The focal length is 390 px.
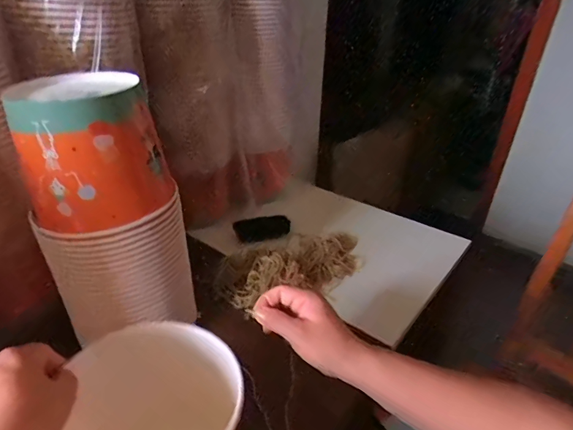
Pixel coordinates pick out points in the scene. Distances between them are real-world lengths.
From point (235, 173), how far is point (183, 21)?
0.287 m

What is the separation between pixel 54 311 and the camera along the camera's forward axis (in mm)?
501

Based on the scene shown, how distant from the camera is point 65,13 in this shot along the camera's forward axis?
0.461 m

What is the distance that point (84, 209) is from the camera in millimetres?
390

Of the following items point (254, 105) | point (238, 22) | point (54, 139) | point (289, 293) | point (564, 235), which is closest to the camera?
point (54, 139)

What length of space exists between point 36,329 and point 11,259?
0.312 feet

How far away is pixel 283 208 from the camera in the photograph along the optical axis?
0.810 m

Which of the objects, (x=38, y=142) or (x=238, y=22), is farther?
(x=238, y=22)

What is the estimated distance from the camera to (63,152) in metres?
0.362

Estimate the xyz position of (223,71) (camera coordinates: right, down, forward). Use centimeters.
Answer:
(-11.2, -25.4, 69.1)

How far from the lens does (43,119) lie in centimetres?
35.1

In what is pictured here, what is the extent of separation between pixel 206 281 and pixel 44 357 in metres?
0.358

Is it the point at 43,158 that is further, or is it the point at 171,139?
the point at 171,139

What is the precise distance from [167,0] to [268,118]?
0.287 metres

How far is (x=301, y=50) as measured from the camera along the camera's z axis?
795 millimetres

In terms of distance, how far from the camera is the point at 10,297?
47.0cm

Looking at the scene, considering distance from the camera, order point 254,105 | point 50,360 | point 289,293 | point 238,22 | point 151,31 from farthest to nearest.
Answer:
point 254,105 → point 238,22 → point 151,31 → point 289,293 → point 50,360

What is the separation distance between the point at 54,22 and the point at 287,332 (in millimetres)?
451

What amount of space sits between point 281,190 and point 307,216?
0.277 feet

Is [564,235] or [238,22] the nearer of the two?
[238,22]

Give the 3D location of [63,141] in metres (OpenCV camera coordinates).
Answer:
(-0.208, -0.068, 0.358)

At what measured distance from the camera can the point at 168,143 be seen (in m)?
0.733

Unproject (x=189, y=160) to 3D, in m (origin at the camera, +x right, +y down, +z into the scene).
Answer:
(-0.188, -0.105, 0.751)
